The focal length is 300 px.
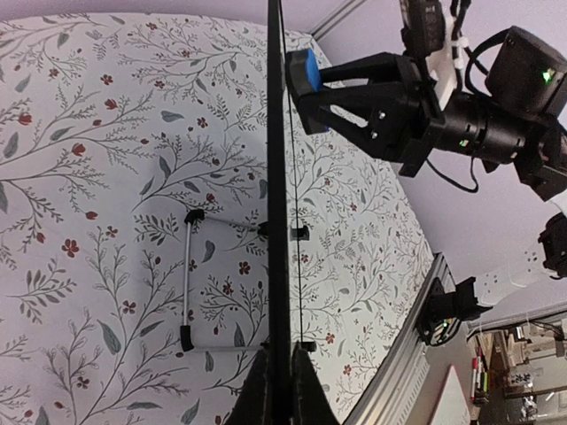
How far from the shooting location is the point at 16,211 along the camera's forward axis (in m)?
0.205

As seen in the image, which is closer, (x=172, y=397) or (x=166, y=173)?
(x=172, y=397)

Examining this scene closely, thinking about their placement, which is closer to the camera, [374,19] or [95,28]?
[95,28]

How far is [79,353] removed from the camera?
0.669 feet

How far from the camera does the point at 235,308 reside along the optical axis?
325 mm

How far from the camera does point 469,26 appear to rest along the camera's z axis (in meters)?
0.529

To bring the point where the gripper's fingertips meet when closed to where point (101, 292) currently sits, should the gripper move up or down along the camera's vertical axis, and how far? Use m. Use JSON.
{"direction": "down", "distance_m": 0.026}

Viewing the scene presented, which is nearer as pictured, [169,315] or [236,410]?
[236,410]

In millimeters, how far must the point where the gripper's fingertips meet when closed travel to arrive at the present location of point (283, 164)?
66

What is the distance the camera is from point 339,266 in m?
0.468

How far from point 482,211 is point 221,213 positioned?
670 millimetres

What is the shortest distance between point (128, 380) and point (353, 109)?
30.5 centimetres

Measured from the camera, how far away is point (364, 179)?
2.032 ft

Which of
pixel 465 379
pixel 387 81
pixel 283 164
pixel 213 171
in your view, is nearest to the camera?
pixel 283 164

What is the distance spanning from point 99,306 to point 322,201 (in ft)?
1.200

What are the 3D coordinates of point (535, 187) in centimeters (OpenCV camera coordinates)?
(23.9, -2.0, 21.4)

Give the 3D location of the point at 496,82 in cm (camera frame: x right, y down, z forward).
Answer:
(17.3, -10.1, 18.5)

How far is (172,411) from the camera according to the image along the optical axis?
23.5cm

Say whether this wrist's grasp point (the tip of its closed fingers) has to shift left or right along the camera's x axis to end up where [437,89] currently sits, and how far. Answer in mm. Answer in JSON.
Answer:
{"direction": "right", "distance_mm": 116}

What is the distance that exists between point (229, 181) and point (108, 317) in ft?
0.728

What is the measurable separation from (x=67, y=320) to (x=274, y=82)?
257 millimetres

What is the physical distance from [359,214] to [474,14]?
0.565m

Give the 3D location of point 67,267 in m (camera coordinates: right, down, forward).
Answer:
(-0.194, 0.054, 0.225)

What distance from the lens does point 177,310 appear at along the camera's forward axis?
0.928ft

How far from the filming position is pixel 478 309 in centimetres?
51.1

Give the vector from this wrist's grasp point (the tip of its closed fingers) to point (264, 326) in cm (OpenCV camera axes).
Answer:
(-2.0, 8.8, 24.7)

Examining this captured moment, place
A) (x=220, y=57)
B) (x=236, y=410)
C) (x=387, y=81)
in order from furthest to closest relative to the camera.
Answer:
(x=220, y=57) → (x=387, y=81) → (x=236, y=410)
